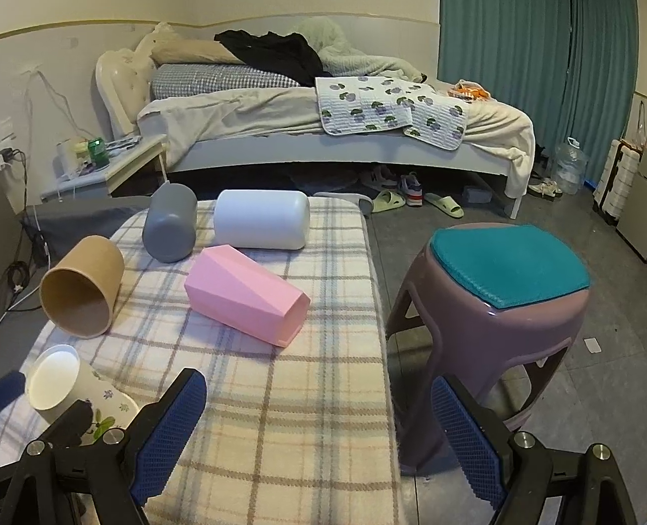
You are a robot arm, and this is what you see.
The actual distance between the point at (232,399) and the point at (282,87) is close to 5 ft.
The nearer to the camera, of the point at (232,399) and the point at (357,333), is the point at (232,399).
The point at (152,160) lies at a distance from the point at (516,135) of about 6 ft.
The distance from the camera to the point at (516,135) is 4 ft.
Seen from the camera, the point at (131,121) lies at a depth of 4 ft.
